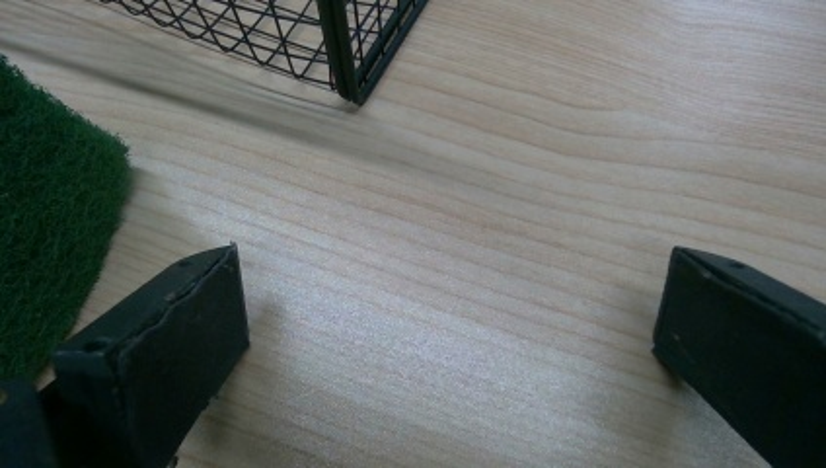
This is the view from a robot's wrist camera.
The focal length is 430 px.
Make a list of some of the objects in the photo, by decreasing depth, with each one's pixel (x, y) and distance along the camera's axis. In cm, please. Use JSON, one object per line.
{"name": "black wire mesh basket", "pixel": [345, 47], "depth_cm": 10.7}
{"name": "green scouring pad", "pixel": [65, 182], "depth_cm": 9.1}

